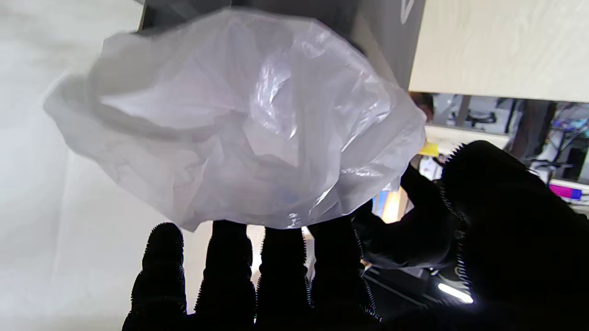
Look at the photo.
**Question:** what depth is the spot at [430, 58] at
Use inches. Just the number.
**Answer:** 25.1

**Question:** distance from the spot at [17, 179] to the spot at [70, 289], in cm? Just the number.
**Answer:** 16.9

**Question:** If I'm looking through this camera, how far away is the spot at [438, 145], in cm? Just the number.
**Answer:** 202.9

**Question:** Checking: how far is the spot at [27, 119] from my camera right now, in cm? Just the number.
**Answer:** 29.8

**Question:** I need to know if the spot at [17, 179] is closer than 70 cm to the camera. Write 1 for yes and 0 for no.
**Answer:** 1

